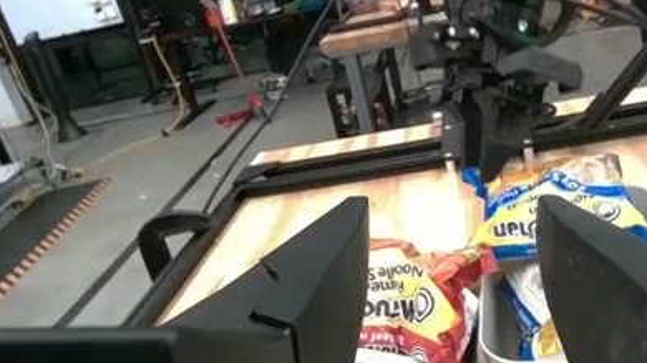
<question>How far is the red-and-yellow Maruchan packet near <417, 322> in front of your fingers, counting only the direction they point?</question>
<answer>About 164 mm.</answer>
